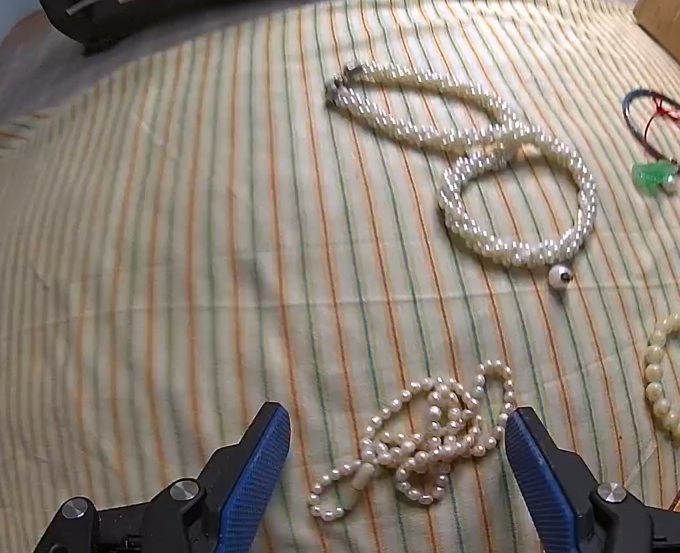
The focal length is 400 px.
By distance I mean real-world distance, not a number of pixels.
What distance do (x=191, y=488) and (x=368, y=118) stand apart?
0.524 feet

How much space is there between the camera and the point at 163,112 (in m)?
0.189

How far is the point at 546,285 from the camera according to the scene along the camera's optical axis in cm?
13.9

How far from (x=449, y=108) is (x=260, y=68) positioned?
10.3cm

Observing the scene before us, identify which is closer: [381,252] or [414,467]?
[414,467]

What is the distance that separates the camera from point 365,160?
16.6 centimetres

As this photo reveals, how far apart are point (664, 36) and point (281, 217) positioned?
0.318 metres

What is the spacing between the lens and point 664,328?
0.410 feet

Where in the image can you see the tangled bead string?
[420, 441]

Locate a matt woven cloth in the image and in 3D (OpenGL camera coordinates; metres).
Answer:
[147,263], at (-0.081, 0.007, -0.155)

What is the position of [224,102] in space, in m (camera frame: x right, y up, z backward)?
(-0.061, 0.089, -0.186)

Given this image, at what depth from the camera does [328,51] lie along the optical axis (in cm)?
19.6

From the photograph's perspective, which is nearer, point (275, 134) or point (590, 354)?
point (590, 354)

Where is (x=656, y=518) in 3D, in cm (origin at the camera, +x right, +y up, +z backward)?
(6.9, -5.3, -5.5)

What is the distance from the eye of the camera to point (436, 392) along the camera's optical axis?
128 millimetres

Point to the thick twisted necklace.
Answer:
(515, 205)

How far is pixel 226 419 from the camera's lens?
130 mm

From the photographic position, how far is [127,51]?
0.752 feet

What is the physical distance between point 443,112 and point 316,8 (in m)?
0.121
